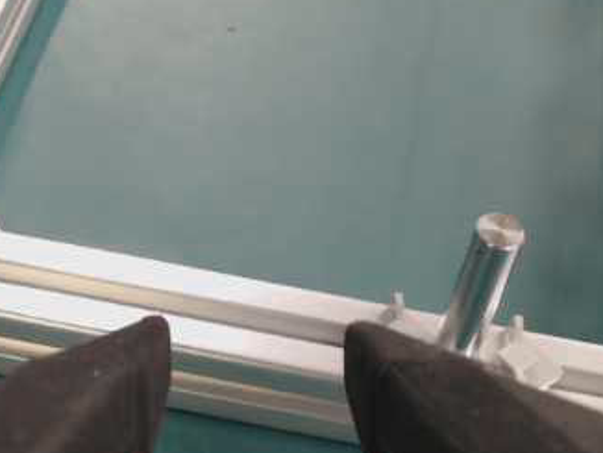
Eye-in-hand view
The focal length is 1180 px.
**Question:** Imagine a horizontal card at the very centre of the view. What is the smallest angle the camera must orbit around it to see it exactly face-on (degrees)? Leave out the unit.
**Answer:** 42

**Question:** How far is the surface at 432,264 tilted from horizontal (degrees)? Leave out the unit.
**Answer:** 0

